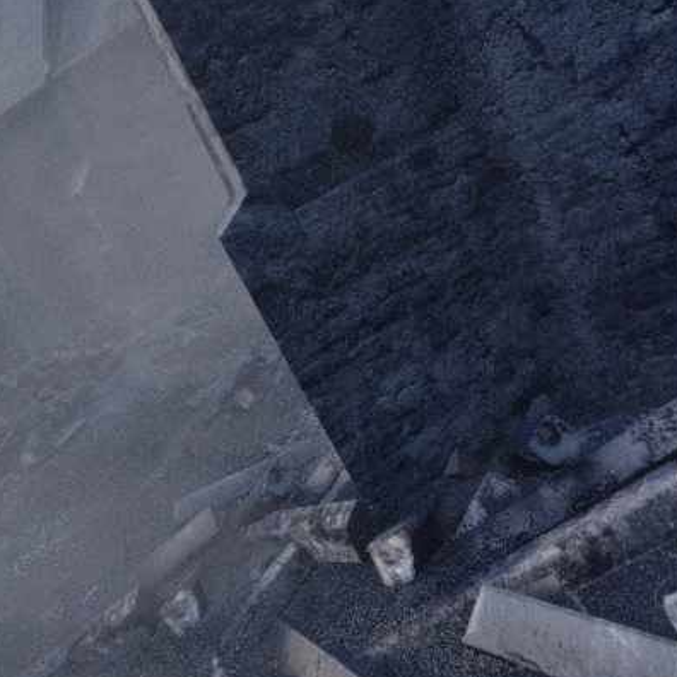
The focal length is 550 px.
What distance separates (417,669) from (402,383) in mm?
1221

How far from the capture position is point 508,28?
94.2 inches

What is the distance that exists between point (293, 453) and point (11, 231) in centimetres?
1815

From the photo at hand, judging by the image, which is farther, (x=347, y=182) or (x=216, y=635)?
(x=216, y=635)

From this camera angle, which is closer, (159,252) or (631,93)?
(631,93)

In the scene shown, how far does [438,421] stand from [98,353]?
34.4 ft

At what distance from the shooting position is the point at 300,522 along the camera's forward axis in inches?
134

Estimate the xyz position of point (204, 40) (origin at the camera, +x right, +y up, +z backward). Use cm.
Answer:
(-58, 129, -221)

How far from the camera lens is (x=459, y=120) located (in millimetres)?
2676

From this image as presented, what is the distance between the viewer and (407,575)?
271 cm

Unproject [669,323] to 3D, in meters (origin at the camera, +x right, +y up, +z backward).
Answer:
(1.73, 0.09, -2.85)

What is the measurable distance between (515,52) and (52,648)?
4486mm

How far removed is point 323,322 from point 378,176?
749 mm

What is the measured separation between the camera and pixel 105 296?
747 inches

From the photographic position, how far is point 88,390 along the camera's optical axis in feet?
34.1

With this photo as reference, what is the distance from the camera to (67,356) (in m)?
12.4

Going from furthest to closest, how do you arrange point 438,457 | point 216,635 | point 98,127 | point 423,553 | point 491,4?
1. point 98,127
2. point 216,635
3. point 438,457
4. point 423,553
5. point 491,4

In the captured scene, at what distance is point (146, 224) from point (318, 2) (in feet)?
54.4

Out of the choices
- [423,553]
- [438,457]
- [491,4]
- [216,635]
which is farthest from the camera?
[216,635]

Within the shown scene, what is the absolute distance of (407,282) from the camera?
273 cm

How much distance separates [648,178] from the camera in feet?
8.34

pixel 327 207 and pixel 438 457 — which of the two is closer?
pixel 327 207

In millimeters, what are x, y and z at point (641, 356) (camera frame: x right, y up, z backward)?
(1647, -79, -2984)
